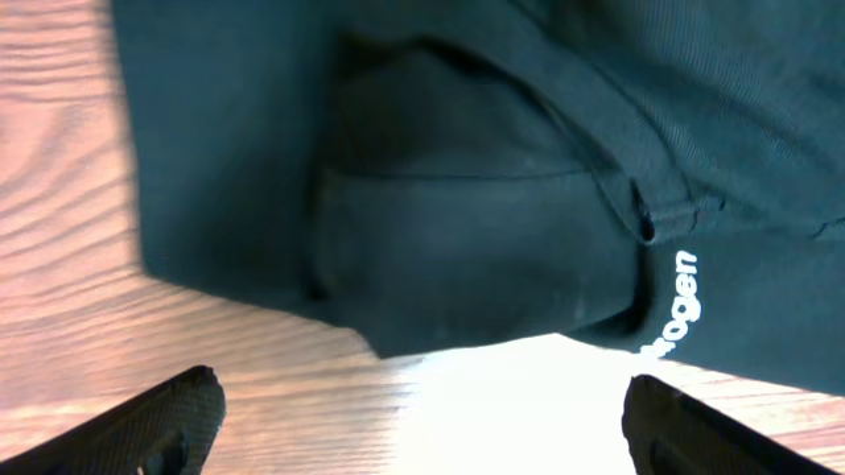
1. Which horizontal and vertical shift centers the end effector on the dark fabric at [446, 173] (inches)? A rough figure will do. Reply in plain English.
0 inches right and 1 inch up should do it.
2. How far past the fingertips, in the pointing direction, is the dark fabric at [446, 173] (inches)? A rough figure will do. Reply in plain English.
Approximately 3 inches.
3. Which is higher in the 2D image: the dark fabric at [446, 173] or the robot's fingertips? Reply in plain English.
The dark fabric at [446, 173] is higher in the 2D image.
